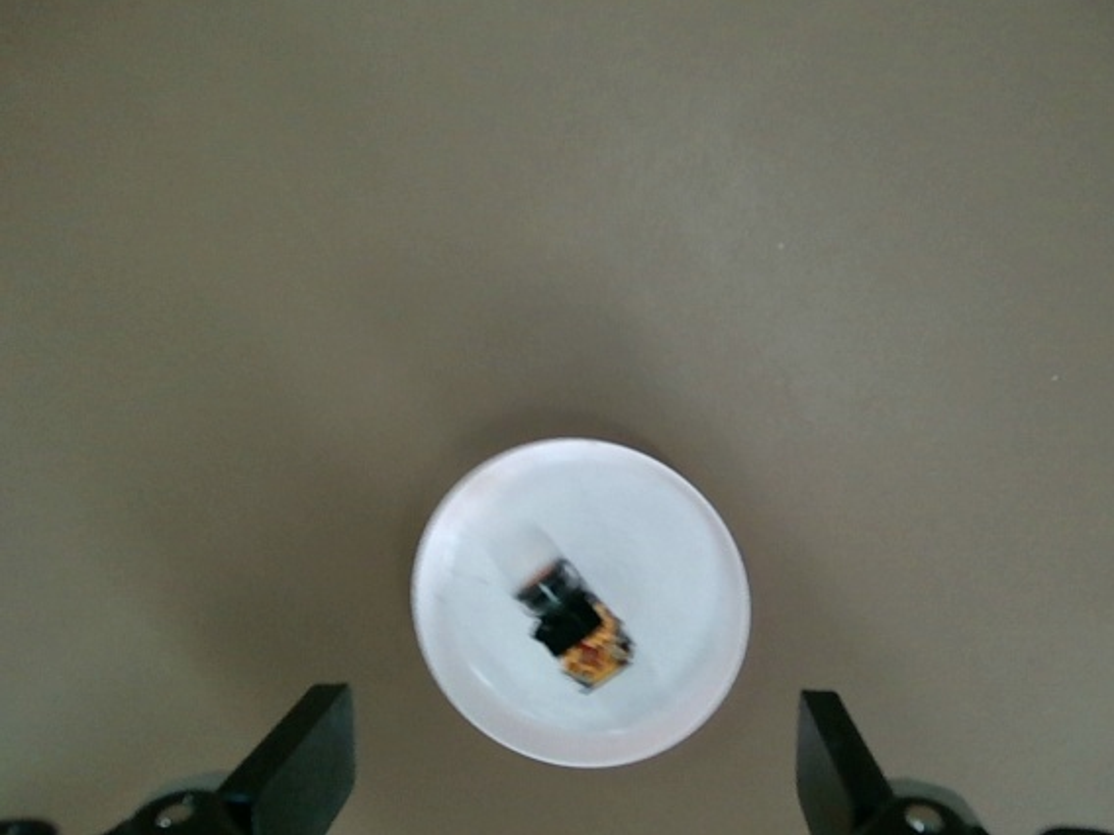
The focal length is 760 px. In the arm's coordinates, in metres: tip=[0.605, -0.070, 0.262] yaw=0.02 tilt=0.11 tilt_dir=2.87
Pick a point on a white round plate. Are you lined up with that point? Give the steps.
White round plate: pixel (652, 547)
Going straight down, the gripper lands at: (658, 501)
Error right in the picture: about -0.004 m
Error up in the picture: about -0.026 m
Picture right, in the arm's axes = (cos(yaw), sin(yaw)) = (cos(0.02), sin(0.02)) = (1.000, 0.020)
Picture up, in the arm's axes = (-sin(yaw), cos(yaw)) = (-0.020, 1.000)
Move = error right * picture right + error up * picture up = -0.004 * (1.000, 0.020) + (-0.026) * (-0.020, 1.000) = (-0.003, -0.026) m
Goal = tip + move = (0.605, -0.070) + (-0.003, -0.026) = (0.602, -0.096) m
Length of the move = sqrt((-0.003)^2 + (-0.026)^2) = 0.026 m
Lined up (within 0.02 m)? 0.026 >= 0.02, so no
